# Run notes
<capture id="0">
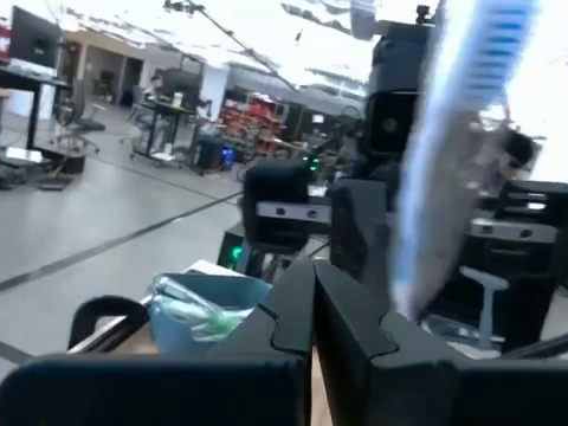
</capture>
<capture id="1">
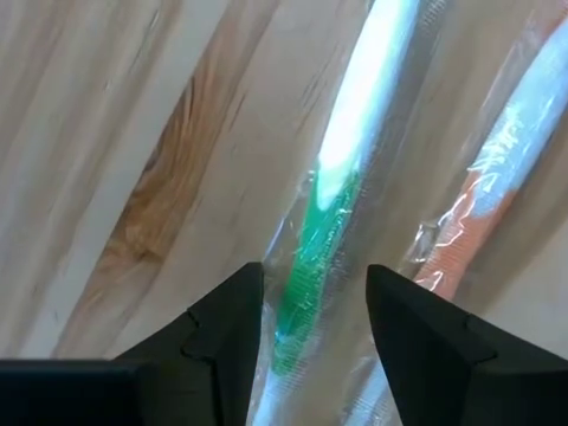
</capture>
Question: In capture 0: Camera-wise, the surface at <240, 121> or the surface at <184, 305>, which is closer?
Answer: The surface at <184, 305> is closest.

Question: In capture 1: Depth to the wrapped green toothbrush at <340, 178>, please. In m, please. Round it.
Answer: Somewhere near 0.1 metres.

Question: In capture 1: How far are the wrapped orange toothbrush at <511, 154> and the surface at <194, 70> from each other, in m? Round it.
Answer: My estimate is 0.1 metres.

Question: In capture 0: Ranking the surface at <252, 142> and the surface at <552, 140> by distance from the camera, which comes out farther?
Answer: The surface at <252, 142>, by depth.

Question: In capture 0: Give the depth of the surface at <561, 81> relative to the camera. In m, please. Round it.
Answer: Maybe 4.2 metres.

